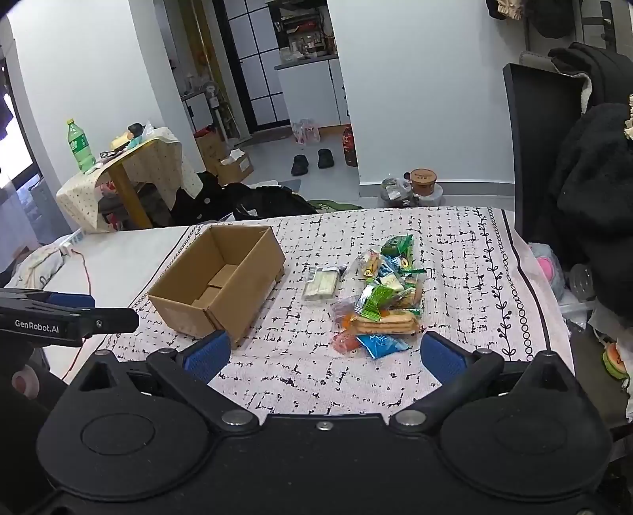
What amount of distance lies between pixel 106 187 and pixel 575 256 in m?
2.128

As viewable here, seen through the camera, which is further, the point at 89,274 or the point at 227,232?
the point at 89,274

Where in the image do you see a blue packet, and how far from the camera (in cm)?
(382, 346), 37.3 cm

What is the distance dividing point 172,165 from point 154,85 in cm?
73.8

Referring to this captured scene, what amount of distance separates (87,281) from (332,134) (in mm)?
2338

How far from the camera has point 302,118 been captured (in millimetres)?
2542

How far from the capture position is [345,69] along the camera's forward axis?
1.188 metres

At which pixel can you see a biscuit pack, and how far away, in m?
(386, 325), 0.370 m

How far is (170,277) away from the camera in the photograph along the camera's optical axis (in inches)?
18.74

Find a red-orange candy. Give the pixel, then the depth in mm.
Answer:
[343, 342], 389 mm

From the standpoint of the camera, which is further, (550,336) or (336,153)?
(336,153)

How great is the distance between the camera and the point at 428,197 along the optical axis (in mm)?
1381

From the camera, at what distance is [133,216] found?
1.114 m

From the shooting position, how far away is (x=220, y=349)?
0.115 m

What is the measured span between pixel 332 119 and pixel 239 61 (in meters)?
1.383

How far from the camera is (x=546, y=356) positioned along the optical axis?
0.233 feet

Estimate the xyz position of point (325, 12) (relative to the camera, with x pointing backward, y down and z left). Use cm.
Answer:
(-214.1, -245.7, -0.2)

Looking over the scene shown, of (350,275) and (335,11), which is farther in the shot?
(335,11)

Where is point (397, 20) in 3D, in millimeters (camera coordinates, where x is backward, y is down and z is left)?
(-958, -1073, -321)

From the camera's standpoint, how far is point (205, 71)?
2.638 meters
